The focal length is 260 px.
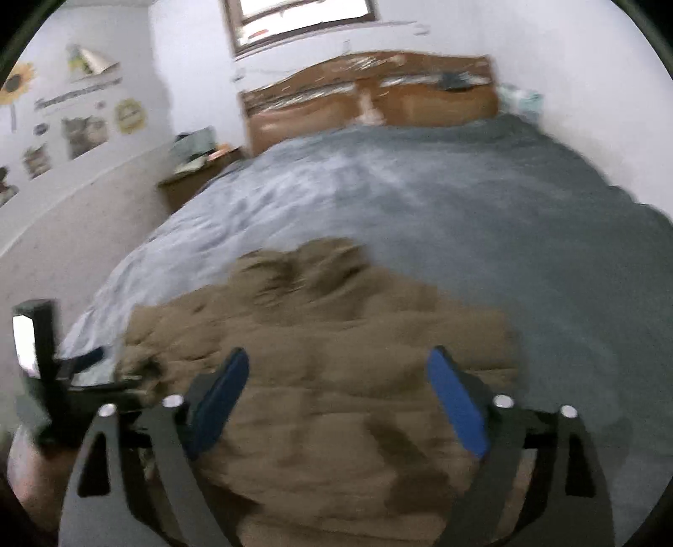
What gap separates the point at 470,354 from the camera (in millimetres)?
207

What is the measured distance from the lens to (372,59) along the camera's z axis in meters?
1.251

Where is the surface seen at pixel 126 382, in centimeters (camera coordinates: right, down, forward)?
(-17.6, 8.8, 14.8)

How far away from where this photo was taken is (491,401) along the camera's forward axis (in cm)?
6.9

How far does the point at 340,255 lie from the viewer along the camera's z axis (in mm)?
326

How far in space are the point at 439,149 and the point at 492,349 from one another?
38.82 inches

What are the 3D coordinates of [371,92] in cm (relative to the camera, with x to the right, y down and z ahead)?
(20.1, -114.8, 134.0)

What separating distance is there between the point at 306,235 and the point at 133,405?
45.6 centimetres

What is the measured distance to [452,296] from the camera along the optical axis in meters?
0.332

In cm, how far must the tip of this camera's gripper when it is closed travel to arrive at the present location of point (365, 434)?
9.8

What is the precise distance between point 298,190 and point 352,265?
1.869 feet

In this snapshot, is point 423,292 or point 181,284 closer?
point 423,292

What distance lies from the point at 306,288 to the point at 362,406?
0.168m

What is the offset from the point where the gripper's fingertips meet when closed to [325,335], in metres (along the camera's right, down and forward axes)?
(-0.015, 0.021, 0.121)

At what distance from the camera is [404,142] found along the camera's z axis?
107.5cm

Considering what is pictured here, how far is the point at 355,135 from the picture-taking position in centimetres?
120.2

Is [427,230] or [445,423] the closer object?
[445,423]

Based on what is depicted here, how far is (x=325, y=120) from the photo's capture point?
1.434 m

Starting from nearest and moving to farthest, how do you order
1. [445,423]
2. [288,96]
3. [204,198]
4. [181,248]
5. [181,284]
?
[445,423]
[181,284]
[181,248]
[204,198]
[288,96]

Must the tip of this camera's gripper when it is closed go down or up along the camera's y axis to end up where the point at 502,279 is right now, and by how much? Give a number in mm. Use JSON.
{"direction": "up", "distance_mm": 31}

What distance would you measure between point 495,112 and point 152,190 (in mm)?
2410

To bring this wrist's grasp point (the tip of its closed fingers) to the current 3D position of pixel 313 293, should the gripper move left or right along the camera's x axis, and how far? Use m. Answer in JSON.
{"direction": "left", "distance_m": 0.033}

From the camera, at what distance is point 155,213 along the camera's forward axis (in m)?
1.548

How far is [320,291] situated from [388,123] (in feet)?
4.818

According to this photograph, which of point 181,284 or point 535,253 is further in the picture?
point 181,284

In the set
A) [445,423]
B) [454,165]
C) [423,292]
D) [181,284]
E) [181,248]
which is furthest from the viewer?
[454,165]

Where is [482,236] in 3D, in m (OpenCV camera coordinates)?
(0.259, -0.070, 0.422)
